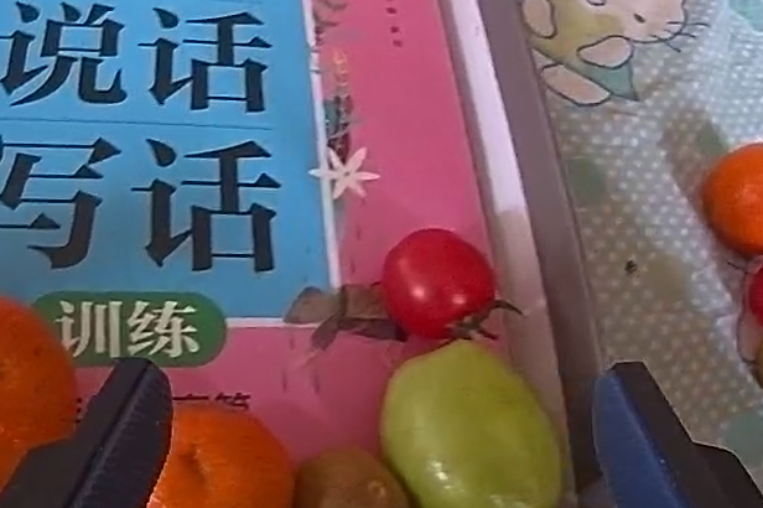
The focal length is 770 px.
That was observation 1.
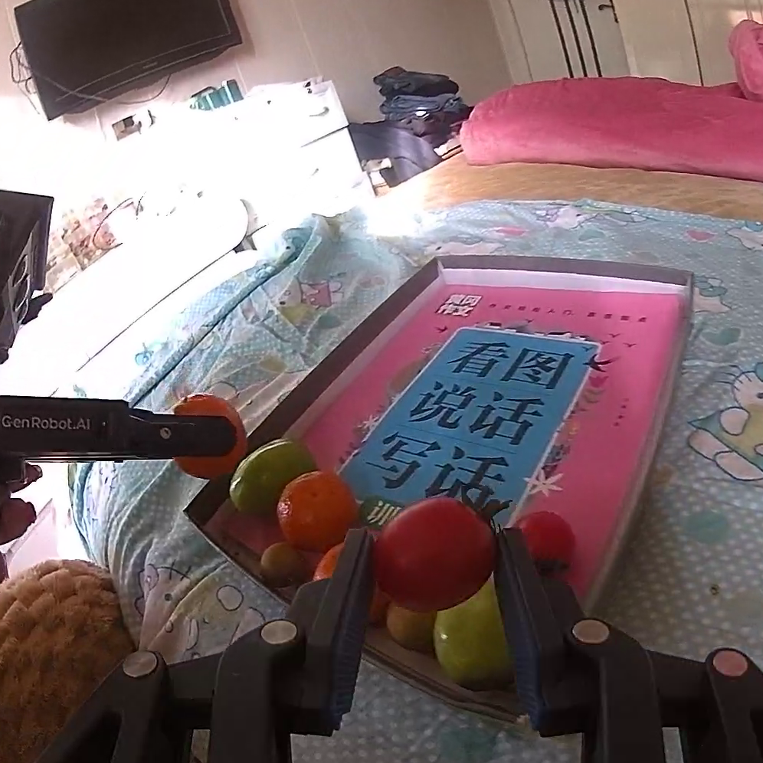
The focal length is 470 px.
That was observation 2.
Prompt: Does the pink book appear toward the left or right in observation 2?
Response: right

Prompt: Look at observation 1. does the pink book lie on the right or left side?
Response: left

